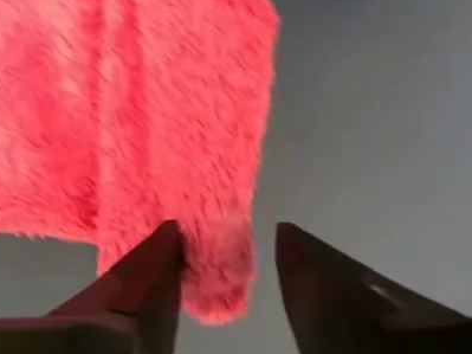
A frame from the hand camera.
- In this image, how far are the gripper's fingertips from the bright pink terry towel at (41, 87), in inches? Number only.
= 2.8
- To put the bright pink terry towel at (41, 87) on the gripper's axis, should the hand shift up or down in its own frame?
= up
